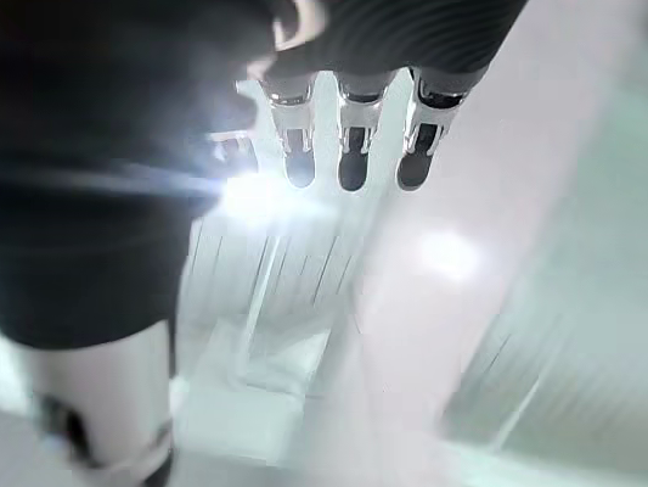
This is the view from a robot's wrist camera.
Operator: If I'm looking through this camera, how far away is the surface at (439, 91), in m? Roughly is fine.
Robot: 0.11
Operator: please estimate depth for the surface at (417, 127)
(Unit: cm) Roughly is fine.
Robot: 15
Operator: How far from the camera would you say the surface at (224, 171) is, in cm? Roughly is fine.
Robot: 6
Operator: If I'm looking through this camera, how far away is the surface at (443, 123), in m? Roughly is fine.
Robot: 0.15
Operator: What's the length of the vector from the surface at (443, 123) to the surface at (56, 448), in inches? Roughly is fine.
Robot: 6
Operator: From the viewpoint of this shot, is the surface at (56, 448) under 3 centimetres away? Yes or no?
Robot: no
